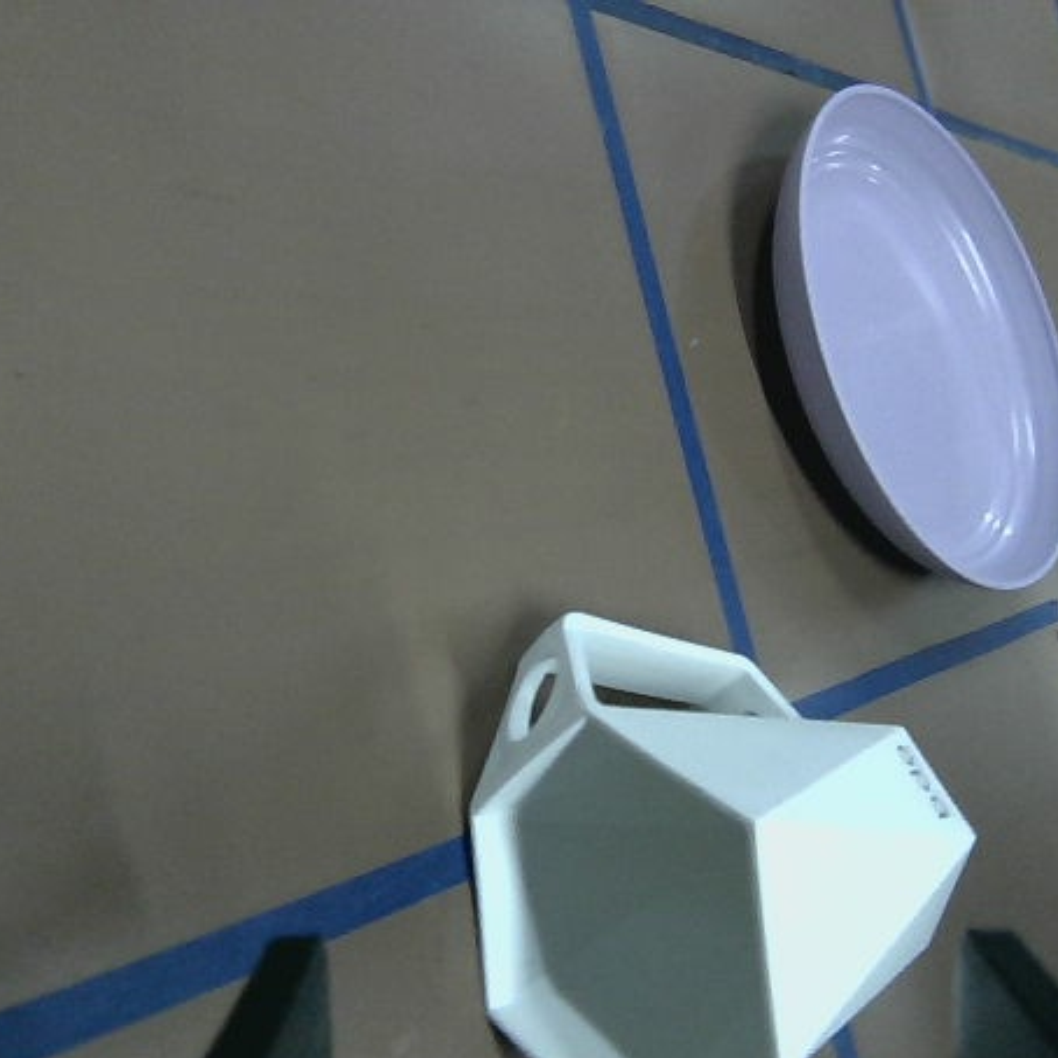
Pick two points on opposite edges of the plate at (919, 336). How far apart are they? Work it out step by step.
Physical size: about 19.1 cm
Edge pixels: (837, 94), (1002, 587)
Size in pixels = sqrt((1002 - 837)^2 + (587 - 94)^2) = 520 px
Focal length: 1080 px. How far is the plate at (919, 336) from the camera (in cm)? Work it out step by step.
Distance from the camera = focal length * physical size / size in pixels = 1080 * 19.1 / 520 = 39.7 cm
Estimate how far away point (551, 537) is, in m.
0.281
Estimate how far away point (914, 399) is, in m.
0.425
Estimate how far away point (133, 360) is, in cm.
21.3
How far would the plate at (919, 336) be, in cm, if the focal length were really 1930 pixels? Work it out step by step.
Distance from the camera = focal length * physical size / size in pixels = 1930 * 19.1 / 520 = 70.9 cm
